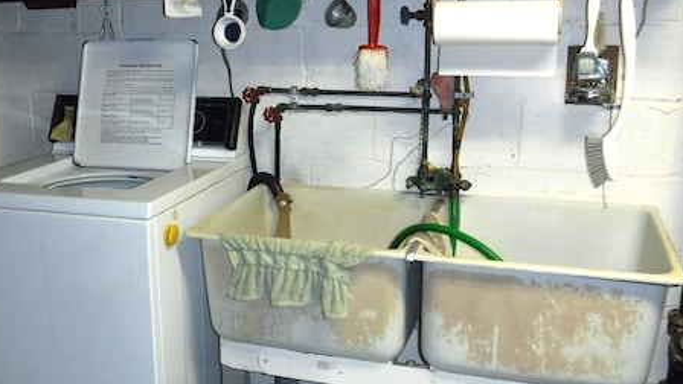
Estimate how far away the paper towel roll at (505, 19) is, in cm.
168.1
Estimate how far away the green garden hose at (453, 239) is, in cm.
174.4
